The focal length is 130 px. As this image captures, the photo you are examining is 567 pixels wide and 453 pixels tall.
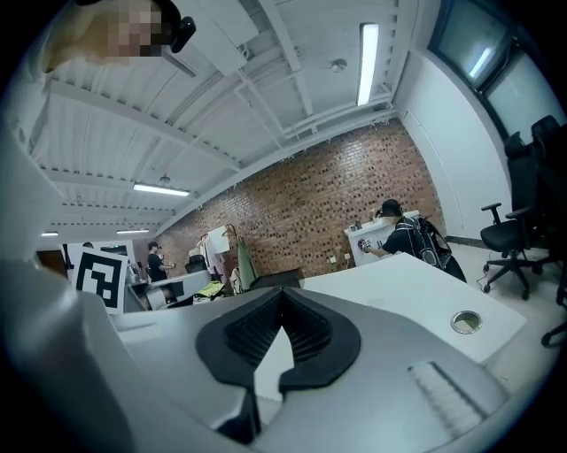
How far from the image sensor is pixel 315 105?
1691 mm

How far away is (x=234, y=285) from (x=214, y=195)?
6.858 feet

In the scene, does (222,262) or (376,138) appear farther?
(222,262)

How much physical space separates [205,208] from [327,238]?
294.8 cm

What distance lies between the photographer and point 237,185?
2.74 meters

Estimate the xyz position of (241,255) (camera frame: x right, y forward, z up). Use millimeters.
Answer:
(-738, 2181, -556)

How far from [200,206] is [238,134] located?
215.5 cm

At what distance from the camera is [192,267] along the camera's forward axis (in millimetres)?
2169

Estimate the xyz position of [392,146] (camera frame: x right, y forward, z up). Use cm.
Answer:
(182.9, 171.2, 129.3)

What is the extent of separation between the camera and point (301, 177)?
7.432 feet

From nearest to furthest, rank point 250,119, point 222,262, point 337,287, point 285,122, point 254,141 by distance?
point 337,287 → point 250,119 → point 285,122 → point 254,141 → point 222,262

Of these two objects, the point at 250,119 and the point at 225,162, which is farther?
the point at 225,162

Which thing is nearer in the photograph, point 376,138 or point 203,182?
point 376,138

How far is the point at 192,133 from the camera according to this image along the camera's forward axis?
5.113 feet

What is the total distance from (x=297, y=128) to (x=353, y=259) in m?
2.32

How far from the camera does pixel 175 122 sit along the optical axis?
1245 millimetres

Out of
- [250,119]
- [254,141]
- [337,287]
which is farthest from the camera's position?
[254,141]

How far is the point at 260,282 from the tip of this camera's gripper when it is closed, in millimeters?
575

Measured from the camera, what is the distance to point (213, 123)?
1552 millimetres

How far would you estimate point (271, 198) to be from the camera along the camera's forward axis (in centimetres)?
246.4

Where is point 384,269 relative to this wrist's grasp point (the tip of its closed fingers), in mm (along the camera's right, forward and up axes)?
(431, 372, -147)

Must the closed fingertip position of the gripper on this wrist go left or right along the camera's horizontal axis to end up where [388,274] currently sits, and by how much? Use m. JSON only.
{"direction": "right", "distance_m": 0.407}

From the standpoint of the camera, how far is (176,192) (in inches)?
87.14

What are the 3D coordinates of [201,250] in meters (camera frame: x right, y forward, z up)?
(-1.704, 2.453, -0.579)

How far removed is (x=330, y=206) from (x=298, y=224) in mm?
628

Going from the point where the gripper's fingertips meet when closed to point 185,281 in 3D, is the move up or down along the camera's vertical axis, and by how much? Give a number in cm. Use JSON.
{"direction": "down", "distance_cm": 3.5}

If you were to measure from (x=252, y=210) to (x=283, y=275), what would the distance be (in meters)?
2.14
